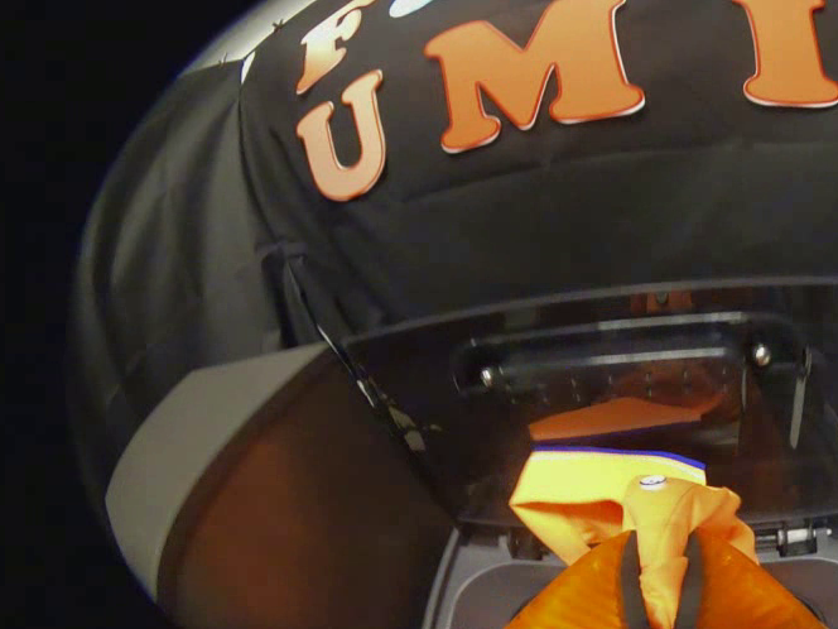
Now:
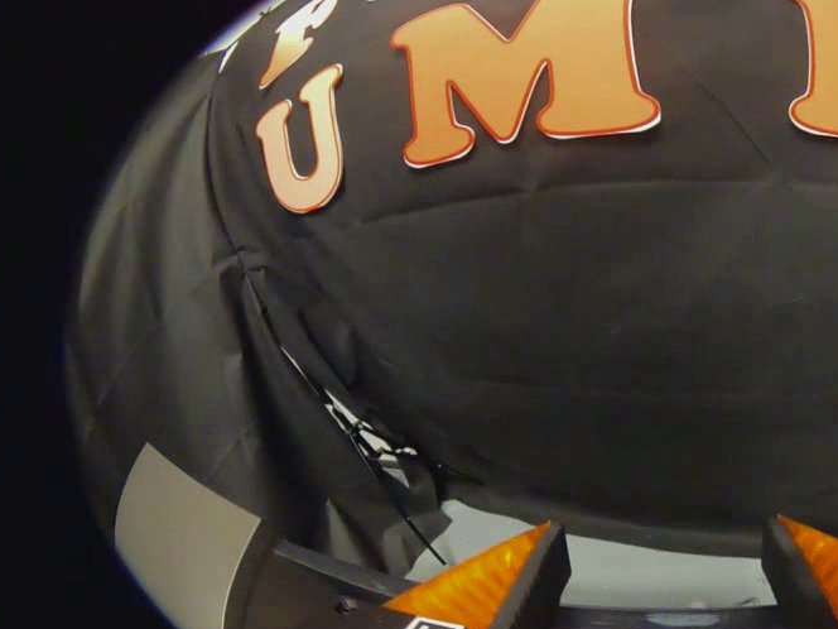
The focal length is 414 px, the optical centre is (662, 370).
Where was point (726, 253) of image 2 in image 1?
[707, 205]
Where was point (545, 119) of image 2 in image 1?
[556, 108]
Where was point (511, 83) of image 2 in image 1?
[528, 83]
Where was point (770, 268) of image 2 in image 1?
[745, 215]
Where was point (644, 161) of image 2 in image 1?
[634, 135]
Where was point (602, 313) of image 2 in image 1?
[610, 265]
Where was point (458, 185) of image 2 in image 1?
[486, 164]
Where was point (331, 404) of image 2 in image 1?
[362, 381]
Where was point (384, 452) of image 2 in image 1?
[410, 429]
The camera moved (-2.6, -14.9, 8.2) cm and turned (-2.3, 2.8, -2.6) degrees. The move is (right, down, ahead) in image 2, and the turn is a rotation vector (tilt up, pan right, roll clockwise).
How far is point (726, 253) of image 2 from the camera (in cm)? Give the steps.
Same point in image 1: (707, 205)
Lens distortion: too large to triangulate
Depth ≈ 51.8 cm
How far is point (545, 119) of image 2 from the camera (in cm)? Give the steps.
Same point in image 1: (556, 108)
Lens distortion: too large to triangulate
Depth ≈ 40.8 cm
